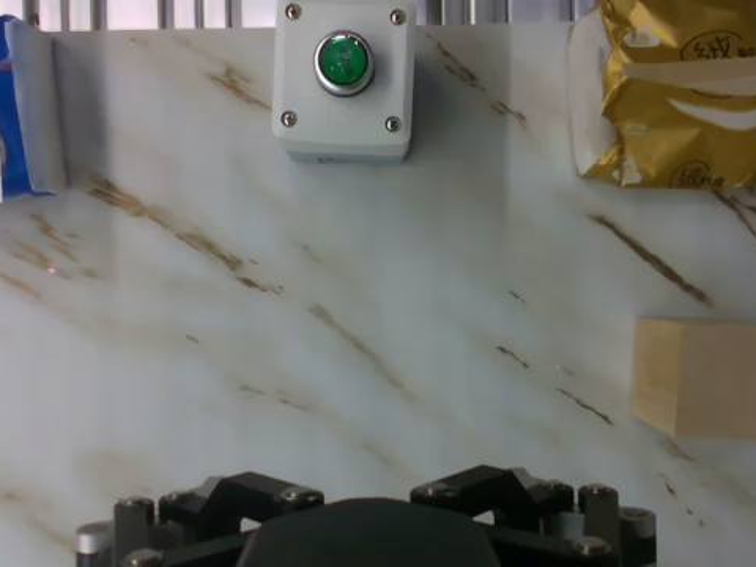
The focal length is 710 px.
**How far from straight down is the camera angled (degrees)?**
1

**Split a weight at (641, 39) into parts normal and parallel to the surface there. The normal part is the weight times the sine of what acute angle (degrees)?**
69

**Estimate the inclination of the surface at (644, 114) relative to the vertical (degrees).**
35

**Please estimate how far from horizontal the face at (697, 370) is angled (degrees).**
1

